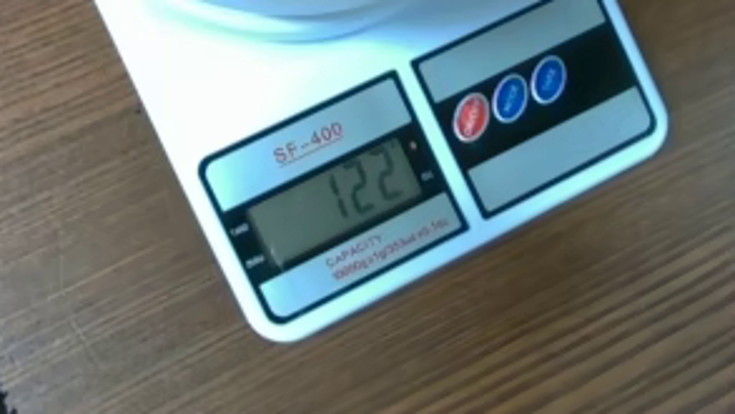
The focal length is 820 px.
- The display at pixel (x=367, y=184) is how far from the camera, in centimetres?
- Close to 25.6 cm.
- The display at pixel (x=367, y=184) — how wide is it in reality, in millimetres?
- Around 20 mm across.
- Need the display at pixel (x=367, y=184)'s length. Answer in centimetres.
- Best guess, 5.1 cm.
